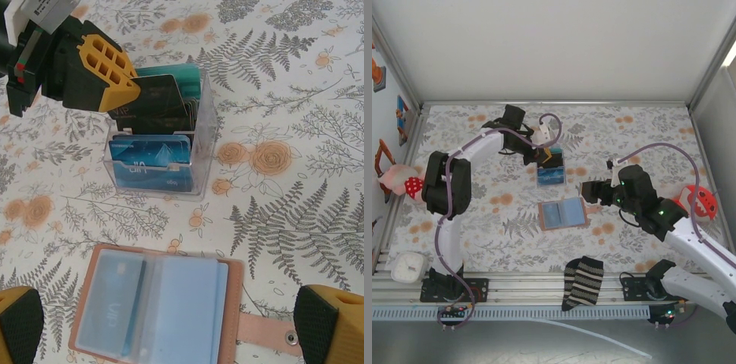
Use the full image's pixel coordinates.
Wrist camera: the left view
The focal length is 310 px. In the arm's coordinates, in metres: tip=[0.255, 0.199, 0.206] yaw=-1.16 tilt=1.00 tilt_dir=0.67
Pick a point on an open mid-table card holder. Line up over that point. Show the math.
Open mid-table card holder: at (233, 311)
Spot straight below the gripper: (257, 334)
Gap right in the image ≈ -0.017 m
Gap up in the image ≈ 0.018 m
Image right, in the arm's axes = (cos(yaw), sin(yaw)) = (cos(-1.16), sin(-1.16)) = (0.399, -0.917)
Image up, in the arm's axes = (-sin(yaw), cos(yaw)) = (0.917, 0.399)
Move = gap right * image right + gap up * image up = -0.017 * (0.399, -0.917) + 0.018 * (0.917, 0.399) = (0.010, 0.023) m
Goal = tip + move = (0.255, 0.199) + (0.010, 0.023) = (0.265, 0.222) m
Distance to move = sqrt(0.010^2 + 0.023^2) = 0.025 m
Lined up before moving (within 0.02 m)? 0.025 >= 0.02, so no
